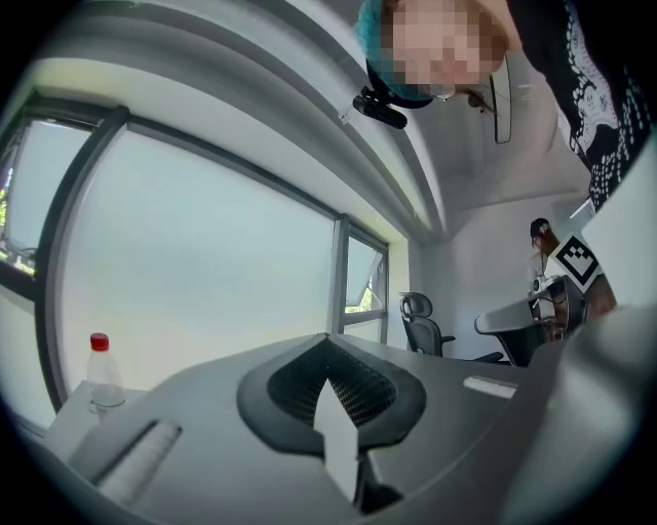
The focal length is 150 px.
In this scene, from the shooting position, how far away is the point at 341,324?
112.7cm

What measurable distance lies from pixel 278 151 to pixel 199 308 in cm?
86.0

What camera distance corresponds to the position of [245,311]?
0.744 metres

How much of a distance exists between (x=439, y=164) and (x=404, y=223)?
1546 millimetres

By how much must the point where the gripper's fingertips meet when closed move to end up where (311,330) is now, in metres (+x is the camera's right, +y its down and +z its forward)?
(-0.124, 0.458, 0.943)

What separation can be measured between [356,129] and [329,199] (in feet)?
1.664

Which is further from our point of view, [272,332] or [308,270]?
[308,270]

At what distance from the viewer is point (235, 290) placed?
0.718 metres

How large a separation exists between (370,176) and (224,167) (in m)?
1.029

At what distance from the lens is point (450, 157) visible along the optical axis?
6.132ft

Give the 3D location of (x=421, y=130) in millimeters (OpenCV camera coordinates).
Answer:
(544, -752, 660)

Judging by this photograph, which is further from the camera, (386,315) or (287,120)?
(386,315)

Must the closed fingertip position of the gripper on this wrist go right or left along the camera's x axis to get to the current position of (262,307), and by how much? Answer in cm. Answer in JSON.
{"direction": "left", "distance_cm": 37.6}

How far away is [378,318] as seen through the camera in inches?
65.69

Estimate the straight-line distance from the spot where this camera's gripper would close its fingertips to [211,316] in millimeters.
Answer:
786

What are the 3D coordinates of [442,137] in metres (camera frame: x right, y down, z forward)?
(1.676, -1.779, 1.586)

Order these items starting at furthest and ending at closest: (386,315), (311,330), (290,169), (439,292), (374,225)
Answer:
(439,292) > (386,315) > (374,225) > (311,330) > (290,169)

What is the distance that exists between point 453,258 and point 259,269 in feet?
8.800

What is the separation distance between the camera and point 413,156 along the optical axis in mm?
1511

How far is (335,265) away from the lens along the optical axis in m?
1.246

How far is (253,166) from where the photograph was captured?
0.760 m

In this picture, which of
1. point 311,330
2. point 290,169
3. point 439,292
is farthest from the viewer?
point 439,292

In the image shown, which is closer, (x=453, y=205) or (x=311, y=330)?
(x=311, y=330)

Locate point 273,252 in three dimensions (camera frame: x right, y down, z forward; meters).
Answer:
(-0.327, -0.043, 0.905)

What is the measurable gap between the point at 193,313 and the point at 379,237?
1.778 m

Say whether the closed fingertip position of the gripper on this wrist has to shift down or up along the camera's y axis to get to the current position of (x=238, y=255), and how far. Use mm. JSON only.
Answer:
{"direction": "up", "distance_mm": 74}

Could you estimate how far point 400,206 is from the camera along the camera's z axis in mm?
1482
